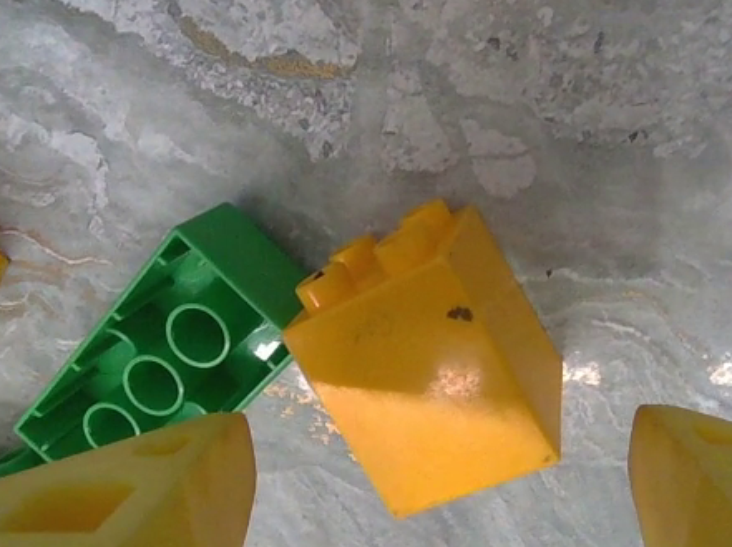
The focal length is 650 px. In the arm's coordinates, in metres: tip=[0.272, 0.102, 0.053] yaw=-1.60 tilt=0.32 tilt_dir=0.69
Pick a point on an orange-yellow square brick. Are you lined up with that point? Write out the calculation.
Orange-yellow square brick: pixel (420, 343)
Going straight down, the gripper lands at: (453, 411)
Offset right in the picture ≈ -0.004 m
Offset up in the picture ≈ 0.012 m
Picture right, in the arm's axes = (cos(yaw), sin(yaw)) = (cos(-1.60), sin(-1.60)) = (-0.029, -1.000)
Picture up, in the arm's axes = (-sin(yaw), cos(yaw)) = (1.000, -0.029)
Move = offset right · picture right + offset up · picture up = -0.004 · (-0.029, -1.000) + 0.012 · (1.000, -0.029) = (0.012, 0.004) m
New position = tip + move = (0.272, 0.102) + (0.012, 0.004) = (0.284, 0.106) m
Length of the move = √(0.012² + 0.004²) = 0.013 m
Lined up (within 0.02 m)? 0.013 < 0.02, so yes
